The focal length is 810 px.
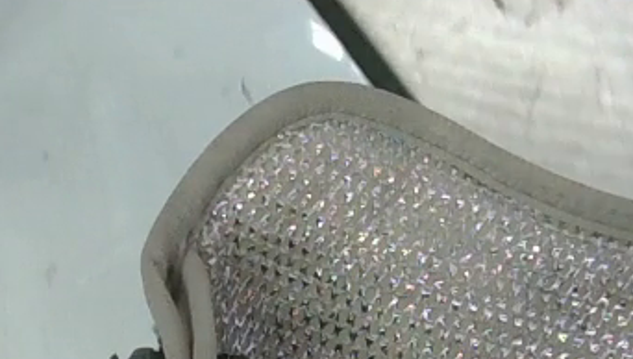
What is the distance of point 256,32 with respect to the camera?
8.45 inches

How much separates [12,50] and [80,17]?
28mm

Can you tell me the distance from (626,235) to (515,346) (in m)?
0.031

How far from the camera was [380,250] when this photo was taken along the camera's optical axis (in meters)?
0.152

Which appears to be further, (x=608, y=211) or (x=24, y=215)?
(x=24, y=215)

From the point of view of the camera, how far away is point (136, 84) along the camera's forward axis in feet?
0.751

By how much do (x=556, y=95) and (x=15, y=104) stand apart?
15.8cm

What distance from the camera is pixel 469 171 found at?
15.9cm

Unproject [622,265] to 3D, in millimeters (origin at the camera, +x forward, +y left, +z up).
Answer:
(156, -56, -16)

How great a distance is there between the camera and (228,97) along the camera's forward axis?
0.711 ft

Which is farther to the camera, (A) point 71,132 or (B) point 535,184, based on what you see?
(A) point 71,132

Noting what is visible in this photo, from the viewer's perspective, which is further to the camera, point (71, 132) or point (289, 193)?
point (71, 132)

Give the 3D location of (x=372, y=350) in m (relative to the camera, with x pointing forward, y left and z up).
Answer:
(0.152, -0.010, -0.032)

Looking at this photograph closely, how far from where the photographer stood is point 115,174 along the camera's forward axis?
23.0 centimetres

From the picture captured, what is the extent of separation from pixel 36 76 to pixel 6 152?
0.026 metres

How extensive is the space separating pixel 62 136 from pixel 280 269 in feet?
0.377

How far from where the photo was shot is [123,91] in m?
0.230

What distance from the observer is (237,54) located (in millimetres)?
217

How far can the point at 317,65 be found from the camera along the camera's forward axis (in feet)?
0.680

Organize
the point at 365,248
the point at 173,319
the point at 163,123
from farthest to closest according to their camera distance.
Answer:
the point at 163,123
the point at 365,248
the point at 173,319

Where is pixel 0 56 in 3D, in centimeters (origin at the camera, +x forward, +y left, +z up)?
(25.0, 10.0, 3.9)

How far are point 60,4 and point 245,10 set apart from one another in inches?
2.52

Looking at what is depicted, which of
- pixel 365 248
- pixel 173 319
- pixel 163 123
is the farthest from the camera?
pixel 163 123
